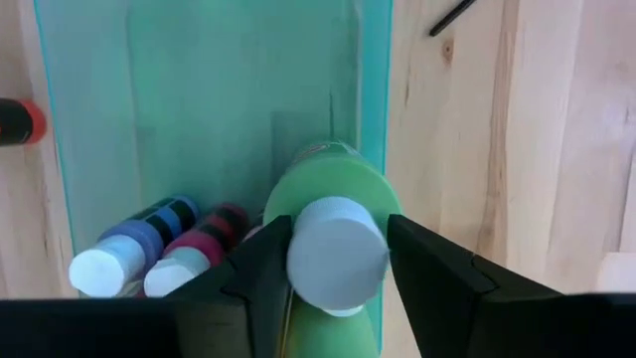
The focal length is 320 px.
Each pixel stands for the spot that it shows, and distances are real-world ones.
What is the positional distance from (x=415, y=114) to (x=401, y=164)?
38 mm

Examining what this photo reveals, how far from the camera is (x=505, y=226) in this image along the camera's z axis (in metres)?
0.25

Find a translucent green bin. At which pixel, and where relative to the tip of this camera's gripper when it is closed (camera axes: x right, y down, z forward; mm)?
(199, 109), offset (-97, -68, 130)

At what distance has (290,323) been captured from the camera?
6.77 inches

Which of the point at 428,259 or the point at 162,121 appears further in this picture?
the point at 162,121

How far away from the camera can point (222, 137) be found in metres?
0.24

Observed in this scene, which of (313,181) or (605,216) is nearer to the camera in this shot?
(313,181)

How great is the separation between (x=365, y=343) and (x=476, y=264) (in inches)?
4.04

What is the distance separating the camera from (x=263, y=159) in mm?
246

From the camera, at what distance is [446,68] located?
0.23 meters

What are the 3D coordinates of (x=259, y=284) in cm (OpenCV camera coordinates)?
(-1.1, 2.1, 6.4)

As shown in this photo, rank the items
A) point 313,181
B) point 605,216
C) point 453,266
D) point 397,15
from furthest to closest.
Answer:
1. point 605,216
2. point 397,15
3. point 313,181
4. point 453,266

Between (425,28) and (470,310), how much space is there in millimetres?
216

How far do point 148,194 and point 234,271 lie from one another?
8.50 inches

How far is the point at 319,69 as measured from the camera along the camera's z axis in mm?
234

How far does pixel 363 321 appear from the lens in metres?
0.17

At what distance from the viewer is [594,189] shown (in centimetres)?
24.8

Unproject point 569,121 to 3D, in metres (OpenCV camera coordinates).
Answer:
(0.189, -0.041, 0.239)
